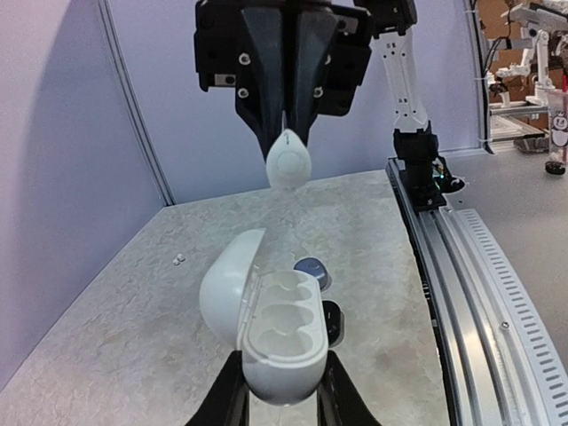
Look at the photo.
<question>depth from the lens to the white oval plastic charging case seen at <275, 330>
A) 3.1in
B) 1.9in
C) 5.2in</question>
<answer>A) 3.1in</answer>
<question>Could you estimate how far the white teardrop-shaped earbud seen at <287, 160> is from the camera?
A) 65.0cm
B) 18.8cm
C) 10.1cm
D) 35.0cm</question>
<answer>C) 10.1cm</answer>
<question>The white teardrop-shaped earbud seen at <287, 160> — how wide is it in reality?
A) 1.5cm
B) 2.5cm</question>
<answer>A) 1.5cm</answer>
